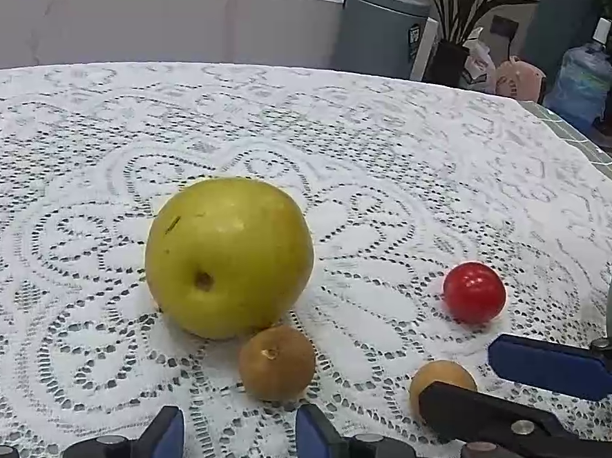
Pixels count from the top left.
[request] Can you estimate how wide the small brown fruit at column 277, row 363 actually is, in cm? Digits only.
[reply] 2.7
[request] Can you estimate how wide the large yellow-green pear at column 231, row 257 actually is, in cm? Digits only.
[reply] 6.1
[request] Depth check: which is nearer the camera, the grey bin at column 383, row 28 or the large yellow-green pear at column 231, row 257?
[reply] large yellow-green pear
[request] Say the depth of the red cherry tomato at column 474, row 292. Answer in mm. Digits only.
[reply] 221
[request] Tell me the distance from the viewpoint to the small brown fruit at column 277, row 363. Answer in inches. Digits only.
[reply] 6.8
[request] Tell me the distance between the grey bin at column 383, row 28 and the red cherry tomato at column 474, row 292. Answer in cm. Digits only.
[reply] 131.9
